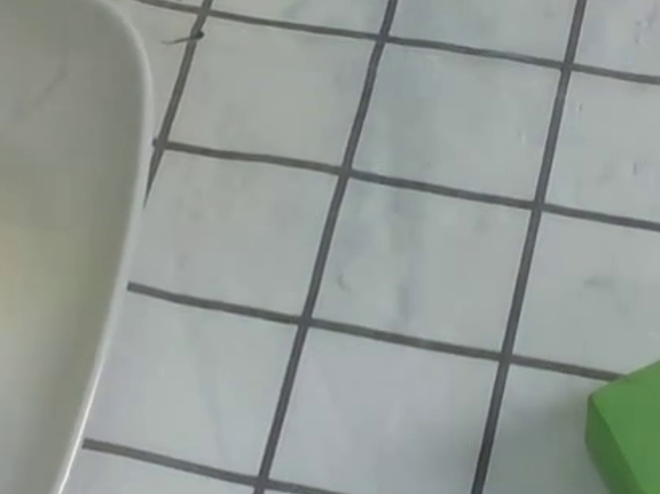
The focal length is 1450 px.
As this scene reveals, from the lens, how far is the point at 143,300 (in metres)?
0.352

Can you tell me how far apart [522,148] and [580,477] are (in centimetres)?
8.5

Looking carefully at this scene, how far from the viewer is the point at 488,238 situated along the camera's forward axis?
13.70 inches

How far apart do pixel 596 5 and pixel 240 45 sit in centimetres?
9.3

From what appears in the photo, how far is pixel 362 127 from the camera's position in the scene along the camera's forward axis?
36.6 cm

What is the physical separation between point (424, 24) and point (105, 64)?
0.083 metres

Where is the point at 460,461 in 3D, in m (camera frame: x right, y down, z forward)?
(0.029, 0.048, 0.324)

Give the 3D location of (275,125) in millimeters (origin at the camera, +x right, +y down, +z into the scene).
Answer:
(-14, -31, 370)

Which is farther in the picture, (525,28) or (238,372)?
(525,28)

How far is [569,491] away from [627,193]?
3.01 inches

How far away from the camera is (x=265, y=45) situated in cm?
38.1

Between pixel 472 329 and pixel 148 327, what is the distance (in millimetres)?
77

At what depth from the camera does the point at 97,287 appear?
0.335 metres

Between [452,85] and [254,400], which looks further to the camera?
[452,85]

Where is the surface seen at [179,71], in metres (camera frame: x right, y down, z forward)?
(-0.039, -0.046, 0.380)

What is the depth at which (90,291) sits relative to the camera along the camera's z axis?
338 mm

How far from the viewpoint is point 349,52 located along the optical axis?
14.83 inches

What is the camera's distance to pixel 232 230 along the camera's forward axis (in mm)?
358

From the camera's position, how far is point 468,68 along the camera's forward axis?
14.58 inches

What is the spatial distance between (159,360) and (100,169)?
48 millimetres
